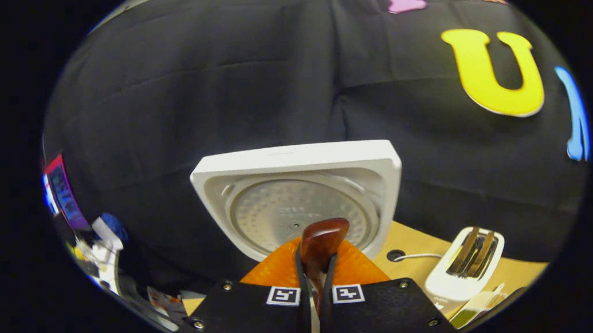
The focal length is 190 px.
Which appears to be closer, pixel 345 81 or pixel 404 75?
pixel 404 75

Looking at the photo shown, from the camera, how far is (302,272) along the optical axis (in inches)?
3.56

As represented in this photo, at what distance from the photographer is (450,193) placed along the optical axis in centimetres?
44.2

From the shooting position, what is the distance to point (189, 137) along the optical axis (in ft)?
2.074

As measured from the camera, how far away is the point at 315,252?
9.9cm

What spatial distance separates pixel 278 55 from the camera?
26.68 inches

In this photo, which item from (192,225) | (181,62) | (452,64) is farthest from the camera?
(192,225)

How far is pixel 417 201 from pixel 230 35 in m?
1.062

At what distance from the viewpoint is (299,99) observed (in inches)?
28.99

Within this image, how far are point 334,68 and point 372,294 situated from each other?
2.408 feet

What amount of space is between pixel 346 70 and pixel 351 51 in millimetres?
88

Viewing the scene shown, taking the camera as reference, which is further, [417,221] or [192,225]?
[192,225]

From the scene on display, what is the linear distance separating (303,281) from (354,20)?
81.1cm

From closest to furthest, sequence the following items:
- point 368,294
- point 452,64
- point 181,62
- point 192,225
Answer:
point 368,294
point 452,64
point 181,62
point 192,225

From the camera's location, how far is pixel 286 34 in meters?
0.650

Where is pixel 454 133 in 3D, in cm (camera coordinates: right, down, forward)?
(46.3, -10.7, 39.6)

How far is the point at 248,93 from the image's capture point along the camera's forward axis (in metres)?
0.685

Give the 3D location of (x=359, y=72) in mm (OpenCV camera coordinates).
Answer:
(214, -373, 549)

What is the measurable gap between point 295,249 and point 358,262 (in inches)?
1.72

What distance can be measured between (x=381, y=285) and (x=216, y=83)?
2.599ft

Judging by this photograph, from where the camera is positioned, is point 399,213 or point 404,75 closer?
point 404,75

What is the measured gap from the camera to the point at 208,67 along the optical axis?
1.925 feet

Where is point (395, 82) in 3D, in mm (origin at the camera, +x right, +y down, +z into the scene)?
(314, -309, 480)
